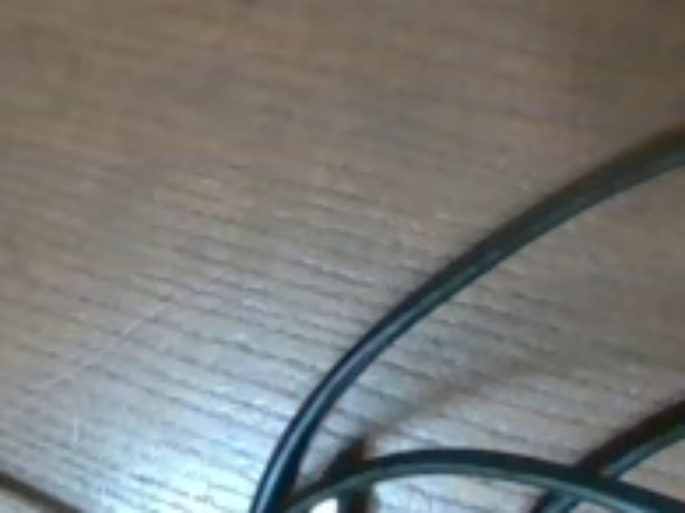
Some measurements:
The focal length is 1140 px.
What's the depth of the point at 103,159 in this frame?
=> 23.1 centimeters.
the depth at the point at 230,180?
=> 22.6 centimeters.
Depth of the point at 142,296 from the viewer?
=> 23.1 centimeters.
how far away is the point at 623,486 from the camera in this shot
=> 20.5 centimeters.
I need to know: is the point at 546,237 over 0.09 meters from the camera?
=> Yes.
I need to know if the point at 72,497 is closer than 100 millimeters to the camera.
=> No.
